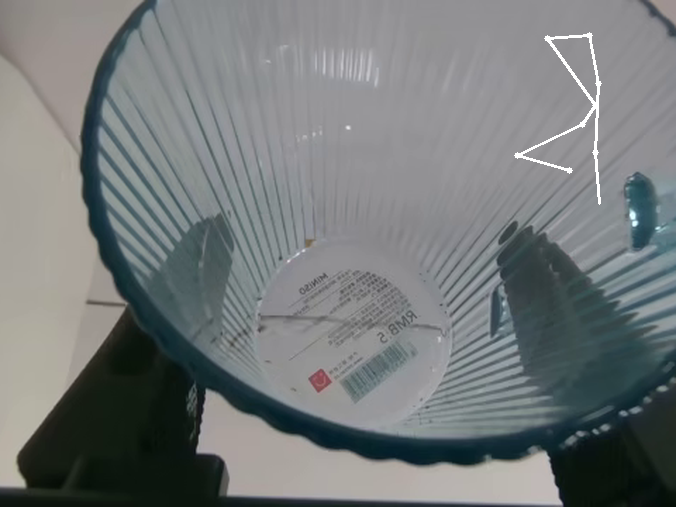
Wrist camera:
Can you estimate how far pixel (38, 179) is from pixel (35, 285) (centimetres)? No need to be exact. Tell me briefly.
The distance separating pixel (35, 285) and pixel (38, 179) is roughly 10 cm.
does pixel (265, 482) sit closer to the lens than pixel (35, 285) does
no
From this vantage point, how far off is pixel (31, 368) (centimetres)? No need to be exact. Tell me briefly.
Pixel (31, 368) is at a depth of 45 cm.
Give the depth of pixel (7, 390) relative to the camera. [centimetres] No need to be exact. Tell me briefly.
Pixel (7, 390) sits 41 cm from the camera.
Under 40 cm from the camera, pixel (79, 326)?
no
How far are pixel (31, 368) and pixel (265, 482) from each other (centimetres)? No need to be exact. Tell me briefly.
The actual distance between pixel (31, 368) and pixel (265, 482) is close to 29 cm.
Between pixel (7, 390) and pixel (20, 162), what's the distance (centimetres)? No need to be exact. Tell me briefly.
A straight line from pixel (7, 390) to pixel (20, 162) would be 21 cm long.
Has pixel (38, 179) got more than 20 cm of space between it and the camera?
yes
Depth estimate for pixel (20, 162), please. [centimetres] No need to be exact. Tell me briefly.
Pixel (20, 162) has a depth from the camera of 40 cm.
